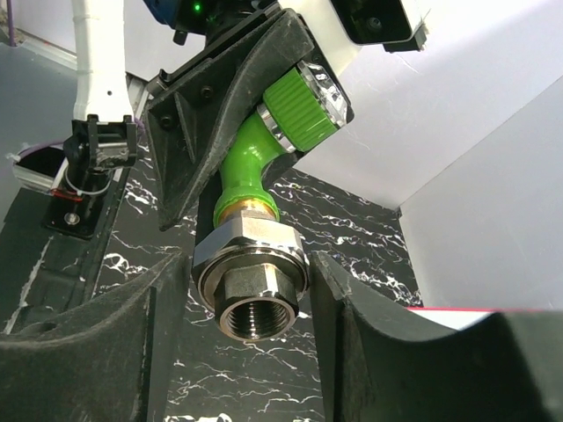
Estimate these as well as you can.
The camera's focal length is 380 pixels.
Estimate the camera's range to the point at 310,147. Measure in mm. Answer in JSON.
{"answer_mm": 191}
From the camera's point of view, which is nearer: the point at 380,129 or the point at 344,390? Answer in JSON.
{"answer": "point at 344,390"}
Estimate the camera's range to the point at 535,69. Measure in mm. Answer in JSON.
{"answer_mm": 801}
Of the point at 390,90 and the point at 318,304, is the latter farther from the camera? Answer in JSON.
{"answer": false}
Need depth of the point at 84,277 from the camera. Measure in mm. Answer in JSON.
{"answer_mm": 509}
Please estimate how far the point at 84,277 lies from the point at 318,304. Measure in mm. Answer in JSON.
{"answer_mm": 472}
